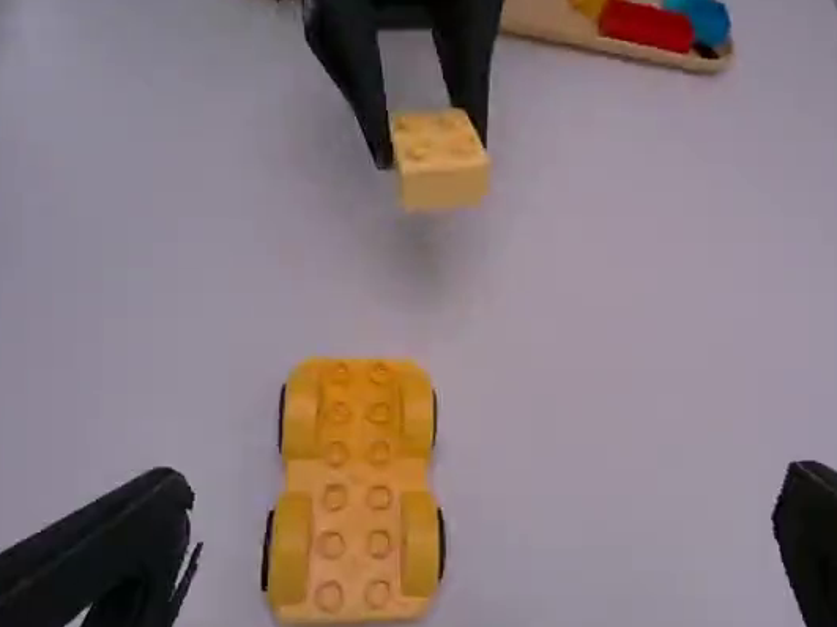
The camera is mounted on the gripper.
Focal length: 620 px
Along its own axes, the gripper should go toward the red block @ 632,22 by 107 millimetres right and 42 millimetres up.
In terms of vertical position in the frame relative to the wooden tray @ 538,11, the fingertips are further down.
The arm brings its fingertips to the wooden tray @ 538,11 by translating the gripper 39 millimetres right, 49 millimetres up and 432 millimetres forward.
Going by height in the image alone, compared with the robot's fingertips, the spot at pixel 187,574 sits lower.
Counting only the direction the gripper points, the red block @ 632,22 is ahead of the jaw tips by 416 millimetres.
